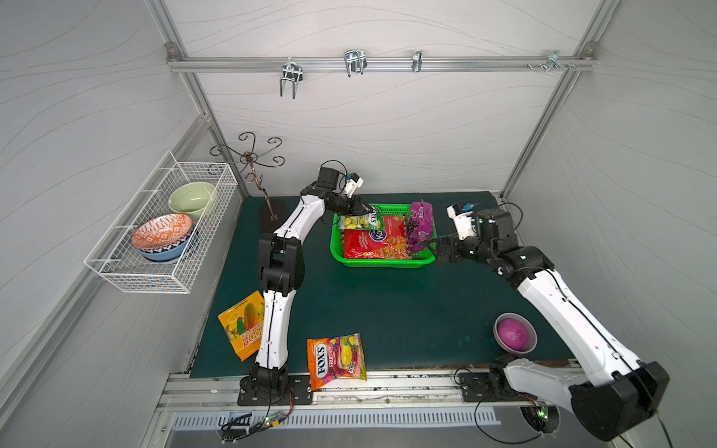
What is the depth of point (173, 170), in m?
0.76
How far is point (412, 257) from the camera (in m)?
0.94
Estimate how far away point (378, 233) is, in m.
0.98
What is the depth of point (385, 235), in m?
0.98
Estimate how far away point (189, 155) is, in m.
0.84
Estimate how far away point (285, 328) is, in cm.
66.6
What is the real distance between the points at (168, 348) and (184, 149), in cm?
57.5
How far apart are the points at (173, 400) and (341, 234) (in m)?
0.67
